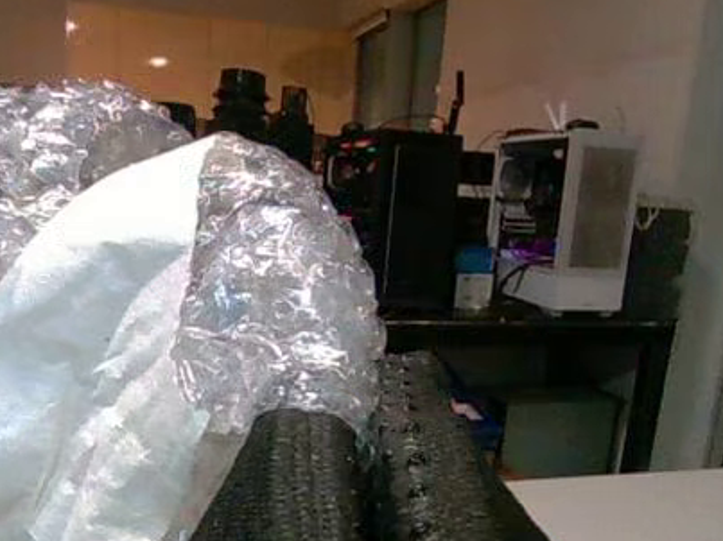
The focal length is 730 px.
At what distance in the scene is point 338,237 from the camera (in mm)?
116

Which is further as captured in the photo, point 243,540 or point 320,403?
point 320,403

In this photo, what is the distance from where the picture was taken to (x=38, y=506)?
0.344ft

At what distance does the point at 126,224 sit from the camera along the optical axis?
0.375 feet

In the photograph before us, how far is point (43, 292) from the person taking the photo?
111 mm

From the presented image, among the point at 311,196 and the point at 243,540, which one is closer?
the point at 243,540

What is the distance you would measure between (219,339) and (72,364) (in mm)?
27

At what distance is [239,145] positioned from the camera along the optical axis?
127 millimetres

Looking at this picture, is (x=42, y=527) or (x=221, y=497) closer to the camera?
(x=221, y=497)

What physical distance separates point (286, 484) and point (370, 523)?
10mm

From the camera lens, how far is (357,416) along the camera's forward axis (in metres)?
0.087

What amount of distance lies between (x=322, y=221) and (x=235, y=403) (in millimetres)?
36

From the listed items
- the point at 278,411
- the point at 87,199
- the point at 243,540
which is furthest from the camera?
the point at 87,199

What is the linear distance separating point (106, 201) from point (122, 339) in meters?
0.025

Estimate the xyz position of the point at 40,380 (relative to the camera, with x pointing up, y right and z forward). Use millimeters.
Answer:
(-17, -51, 109)

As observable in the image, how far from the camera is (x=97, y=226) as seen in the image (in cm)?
11.4

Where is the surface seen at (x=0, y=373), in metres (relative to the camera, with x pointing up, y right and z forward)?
(-0.016, -0.057, 0.109)

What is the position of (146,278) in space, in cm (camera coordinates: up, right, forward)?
(-0.1, -3.4, 11.1)

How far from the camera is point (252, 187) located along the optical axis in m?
0.120

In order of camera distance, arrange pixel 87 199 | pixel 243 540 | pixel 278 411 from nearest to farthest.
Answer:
pixel 243 540
pixel 278 411
pixel 87 199

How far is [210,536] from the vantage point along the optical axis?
0.063 meters

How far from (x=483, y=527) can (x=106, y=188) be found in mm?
86
